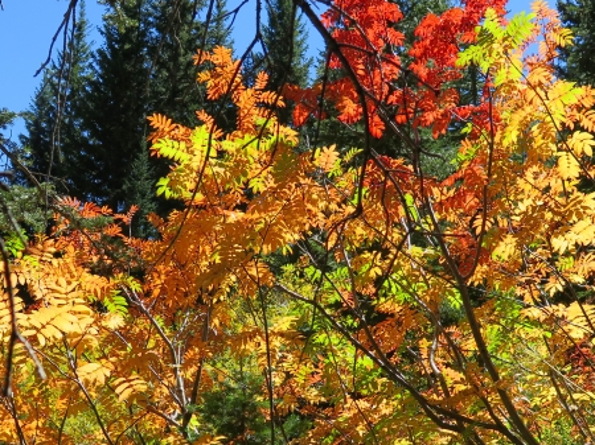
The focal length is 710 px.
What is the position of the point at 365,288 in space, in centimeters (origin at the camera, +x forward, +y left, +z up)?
(386, -37, -36)

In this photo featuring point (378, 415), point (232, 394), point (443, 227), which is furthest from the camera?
point (232, 394)

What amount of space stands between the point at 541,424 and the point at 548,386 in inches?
11.7

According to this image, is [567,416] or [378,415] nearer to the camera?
[378,415]

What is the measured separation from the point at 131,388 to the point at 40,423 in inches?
37.4

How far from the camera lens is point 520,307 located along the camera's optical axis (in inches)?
150

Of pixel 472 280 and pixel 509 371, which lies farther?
pixel 509 371

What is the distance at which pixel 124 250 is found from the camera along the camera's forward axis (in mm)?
3466

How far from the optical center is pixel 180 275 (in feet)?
10.0

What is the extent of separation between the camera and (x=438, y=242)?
2.92 meters

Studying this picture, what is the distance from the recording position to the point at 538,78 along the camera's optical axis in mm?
3237

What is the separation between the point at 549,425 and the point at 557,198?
86.9 inches

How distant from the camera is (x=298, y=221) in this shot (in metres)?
2.76

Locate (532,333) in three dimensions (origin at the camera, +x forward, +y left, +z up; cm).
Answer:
(421, -140, -67)

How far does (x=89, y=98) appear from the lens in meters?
18.0

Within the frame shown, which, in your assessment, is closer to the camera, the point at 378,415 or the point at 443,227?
the point at 378,415

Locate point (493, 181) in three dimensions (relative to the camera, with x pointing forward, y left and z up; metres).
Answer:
(3.36, -0.92, 0.19)

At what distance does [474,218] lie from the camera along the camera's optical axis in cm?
344

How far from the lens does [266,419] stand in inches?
192

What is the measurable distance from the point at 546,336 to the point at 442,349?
678 millimetres

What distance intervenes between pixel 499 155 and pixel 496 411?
1.59 metres

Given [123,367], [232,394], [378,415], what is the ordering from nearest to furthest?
[123,367], [378,415], [232,394]

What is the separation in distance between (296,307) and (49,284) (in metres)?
1.65
